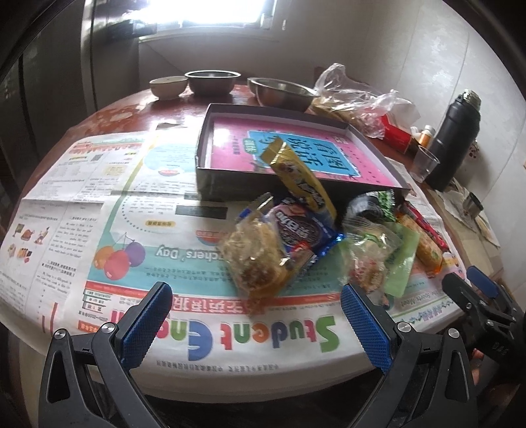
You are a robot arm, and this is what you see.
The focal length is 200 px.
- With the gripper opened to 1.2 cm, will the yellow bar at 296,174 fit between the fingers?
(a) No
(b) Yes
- a
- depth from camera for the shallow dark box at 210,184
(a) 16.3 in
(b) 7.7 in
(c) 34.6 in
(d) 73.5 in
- b
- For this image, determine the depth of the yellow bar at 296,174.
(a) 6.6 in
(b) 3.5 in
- a
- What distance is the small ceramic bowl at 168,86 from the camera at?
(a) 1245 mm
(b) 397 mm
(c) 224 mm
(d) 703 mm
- b
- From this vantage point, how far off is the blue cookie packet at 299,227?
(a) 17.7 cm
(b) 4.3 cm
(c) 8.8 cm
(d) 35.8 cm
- a
